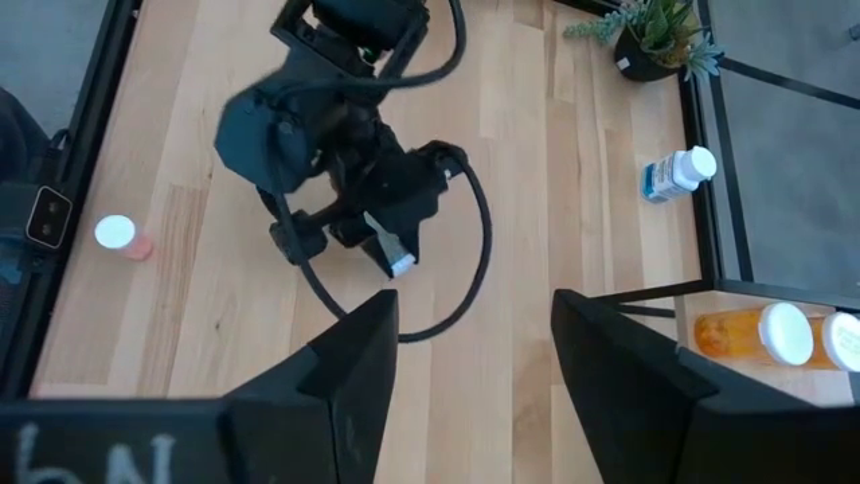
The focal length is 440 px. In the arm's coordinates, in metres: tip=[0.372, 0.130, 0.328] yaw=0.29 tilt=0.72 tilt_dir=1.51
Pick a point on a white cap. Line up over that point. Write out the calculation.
White cap: pixel (784, 323)
Going straight down, the gripper lands at: (341, 361)
Gap right in the picture ~ 0.306 m
Gap up in the picture ~ 0.024 m
Picture right, in the arm's axes = (cos(yaw), sin(yaw)) = (cos(0.29), sin(0.29)) = (0.958, 0.286)
Picture up, in the arm's axes = (-sin(yaw), cos(yaw)) = (-0.286, 0.958)
Move = gap right * picture right + gap up * picture up = 0.306 * (0.958, 0.286) + 0.024 * (-0.286, 0.958) = (0.286, 0.111) m
Target = tip + move = (0.372, 0.130) + (0.286, 0.111) = (0.658, 0.241) m
Distance to move = sqrt(0.286**2 + 0.111**2) = 0.307 m
Lined up before moving (within 0.02 m)? 0.307 >= 0.02, so no
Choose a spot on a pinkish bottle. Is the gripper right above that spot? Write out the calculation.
Pinkish bottle: pixel (121, 237)
Going straight down, the gripper lands at: (341, 361)
Gap right in the picture ~ -0.180 m
Gap up in the picture ~ 0.088 m
Picture right, in the arm's axes = (cos(yaw), sin(yaw)) = (cos(0.29), sin(0.29)) = (0.958, 0.286)
Picture up, in the arm's axes = (-sin(yaw), cos(yaw)) = (-0.286, 0.958)
Move = gap right * picture right + gap up * picture up = -0.180 * (0.958, 0.286) + 0.088 * (-0.286, 0.958) = (-0.198, 0.033) m
Target = tip + move = (0.372, 0.130) + (-0.198, 0.033) = (0.174, 0.163) m
Distance to move = sqrt((-0.198)**2 + 0.033**2) = 0.201 m
Lined up (within 0.02 m)? 0.201 >= 0.02, so no
